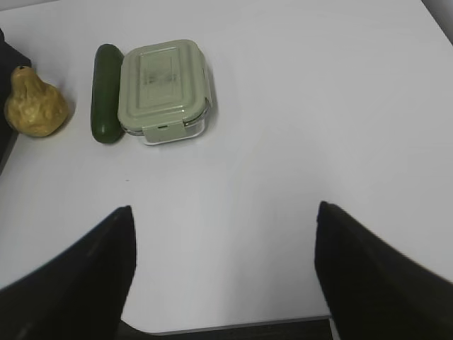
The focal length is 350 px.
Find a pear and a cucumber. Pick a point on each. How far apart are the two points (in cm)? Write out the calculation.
Pear: pixel (37, 109), depth ≈ 41.9 cm
Cucumber: pixel (107, 130), depth ≈ 41.3 cm
Offset in the image plane ≈ 9.0 cm
Depth offset = 41.9 - 41.3 = 0.6 cm
Distance = sqrt(offset in the image plane^2 + depth offset^2) = sqrt(9.0^2 + 0.6^2) = 9.0 cm
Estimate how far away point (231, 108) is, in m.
0.448
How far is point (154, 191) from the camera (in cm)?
39.2
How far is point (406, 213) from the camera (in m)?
0.341
